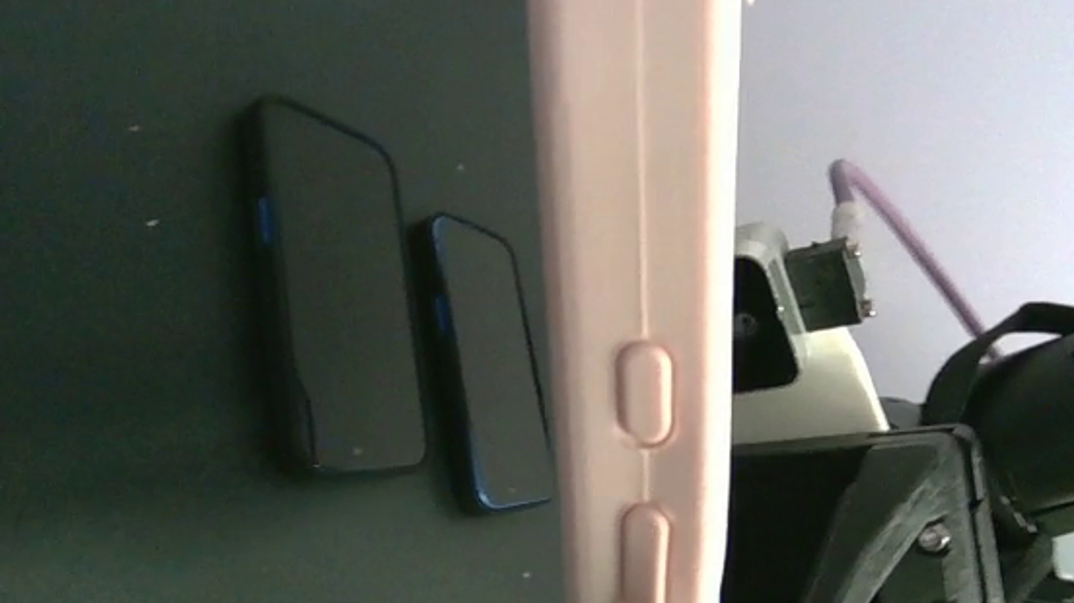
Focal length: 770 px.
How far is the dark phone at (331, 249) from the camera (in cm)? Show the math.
True span: about 14.7 cm
Endpoints: (315, 111), (357, 472)
Apparent span = sqrt((357 - 315)^2 + (472 - 111)^2) = 363 px
Distance from the camera = focal length * true span / apparent span = 770 * 14.7 / 363 = 31.2 cm
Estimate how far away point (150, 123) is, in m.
0.25
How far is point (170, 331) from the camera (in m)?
0.24
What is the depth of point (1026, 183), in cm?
70.3
